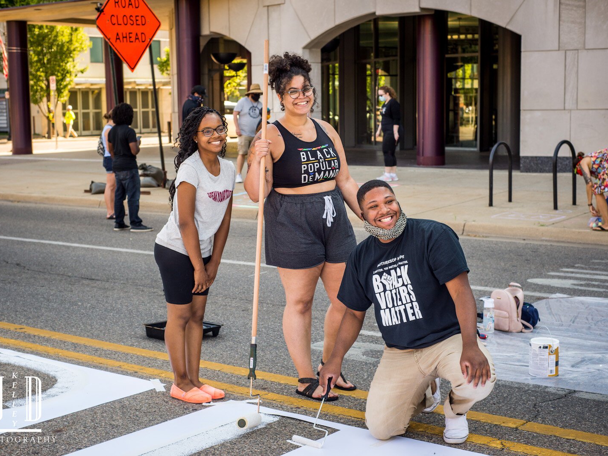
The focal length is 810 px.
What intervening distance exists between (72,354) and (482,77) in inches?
809

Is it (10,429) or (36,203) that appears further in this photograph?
(36,203)

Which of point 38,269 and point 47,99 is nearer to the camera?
point 38,269

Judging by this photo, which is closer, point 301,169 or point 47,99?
point 301,169

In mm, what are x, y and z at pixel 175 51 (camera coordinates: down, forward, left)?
(-5077, 23404, 3697)

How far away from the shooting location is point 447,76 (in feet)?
83.0

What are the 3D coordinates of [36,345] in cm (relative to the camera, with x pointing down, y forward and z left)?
(87, 598, 197)

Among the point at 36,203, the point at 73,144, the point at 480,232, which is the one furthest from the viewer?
the point at 73,144

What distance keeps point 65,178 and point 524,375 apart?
49.7 feet

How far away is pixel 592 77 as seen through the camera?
1603 cm

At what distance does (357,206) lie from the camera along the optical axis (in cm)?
509

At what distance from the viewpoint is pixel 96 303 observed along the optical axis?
7.35 m

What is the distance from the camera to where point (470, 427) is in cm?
438

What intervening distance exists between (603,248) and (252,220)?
5.33 m

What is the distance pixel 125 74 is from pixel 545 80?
38.6 metres

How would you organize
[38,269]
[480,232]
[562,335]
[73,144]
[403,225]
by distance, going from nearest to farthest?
[403,225], [562,335], [38,269], [480,232], [73,144]

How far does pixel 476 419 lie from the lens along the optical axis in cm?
450

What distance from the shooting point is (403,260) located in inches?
165

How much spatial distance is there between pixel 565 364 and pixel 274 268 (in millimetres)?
4129

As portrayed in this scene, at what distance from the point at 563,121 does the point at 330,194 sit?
12.7m

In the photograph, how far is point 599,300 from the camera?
7.06 m

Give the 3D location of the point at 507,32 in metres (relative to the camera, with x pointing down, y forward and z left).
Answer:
(-5.49, 22.91, -5.72)

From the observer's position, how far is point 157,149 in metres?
28.2
